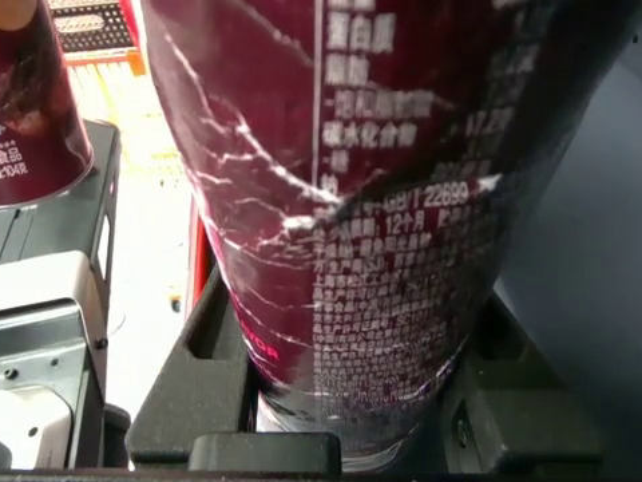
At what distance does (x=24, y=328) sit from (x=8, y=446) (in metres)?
0.10

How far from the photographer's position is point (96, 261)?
407 millimetres

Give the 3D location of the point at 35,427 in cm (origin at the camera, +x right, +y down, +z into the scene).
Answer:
(-19.7, 12.9, 29.5)

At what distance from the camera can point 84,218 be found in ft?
1.38

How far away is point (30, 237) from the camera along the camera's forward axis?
40.2cm

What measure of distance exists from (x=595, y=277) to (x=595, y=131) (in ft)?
0.39

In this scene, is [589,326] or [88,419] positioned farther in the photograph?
[88,419]

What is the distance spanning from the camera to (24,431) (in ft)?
0.96

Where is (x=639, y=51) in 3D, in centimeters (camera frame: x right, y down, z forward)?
(22.0, -13.1, 30.5)

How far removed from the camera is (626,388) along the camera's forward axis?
186 millimetres

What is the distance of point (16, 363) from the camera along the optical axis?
347 mm

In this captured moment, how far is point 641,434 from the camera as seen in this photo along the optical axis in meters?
0.18

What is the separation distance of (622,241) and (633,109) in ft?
0.39

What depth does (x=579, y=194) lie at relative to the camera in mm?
253

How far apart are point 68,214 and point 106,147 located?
0.330ft

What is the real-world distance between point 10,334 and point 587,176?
0.43 m

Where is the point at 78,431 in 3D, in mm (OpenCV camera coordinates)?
(-173, 136, 305)

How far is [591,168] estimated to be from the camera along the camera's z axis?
26.5cm

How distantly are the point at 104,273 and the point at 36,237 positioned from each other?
6.9 centimetres
